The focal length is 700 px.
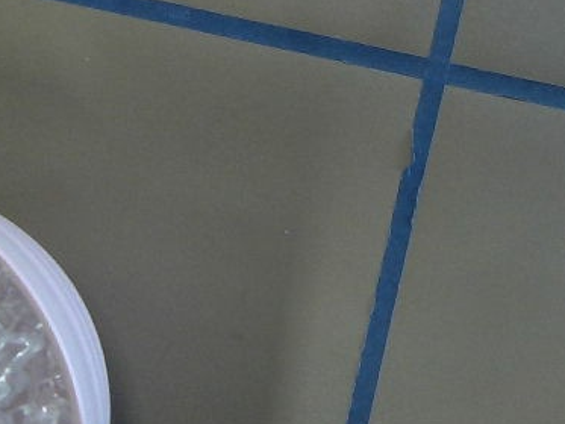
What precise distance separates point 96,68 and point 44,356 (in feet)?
0.425

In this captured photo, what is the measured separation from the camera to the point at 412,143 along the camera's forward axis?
1.027 feet

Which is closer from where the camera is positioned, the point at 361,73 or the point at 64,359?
the point at 64,359

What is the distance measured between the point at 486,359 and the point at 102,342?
178 millimetres

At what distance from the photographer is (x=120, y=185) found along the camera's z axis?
0.334 meters

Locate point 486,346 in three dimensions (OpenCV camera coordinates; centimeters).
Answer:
(9.3, 6.1, 31.8)

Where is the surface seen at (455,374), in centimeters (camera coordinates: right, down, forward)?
(7.9, 7.4, 32.1)

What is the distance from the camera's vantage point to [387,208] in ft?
1.042

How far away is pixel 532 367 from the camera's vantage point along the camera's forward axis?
31.6 centimetres

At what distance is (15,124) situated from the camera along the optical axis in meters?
0.338

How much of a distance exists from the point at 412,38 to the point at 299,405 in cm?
17.6

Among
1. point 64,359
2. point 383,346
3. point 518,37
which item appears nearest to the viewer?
point 64,359

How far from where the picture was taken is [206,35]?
1.053 ft

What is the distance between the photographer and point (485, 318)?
1.039 feet

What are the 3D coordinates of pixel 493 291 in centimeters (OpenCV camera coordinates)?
(9.5, 3.6, 31.5)

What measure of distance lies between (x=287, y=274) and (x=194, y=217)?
0.050 metres

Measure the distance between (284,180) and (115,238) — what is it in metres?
0.083

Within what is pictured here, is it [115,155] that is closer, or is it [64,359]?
[64,359]

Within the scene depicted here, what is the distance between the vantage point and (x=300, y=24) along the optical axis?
0.315 m

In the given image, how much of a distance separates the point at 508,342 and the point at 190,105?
182mm

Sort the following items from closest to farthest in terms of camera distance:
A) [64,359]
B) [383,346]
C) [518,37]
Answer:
[64,359]
[518,37]
[383,346]

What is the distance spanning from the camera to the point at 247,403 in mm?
336

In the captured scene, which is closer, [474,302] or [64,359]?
[64,359]
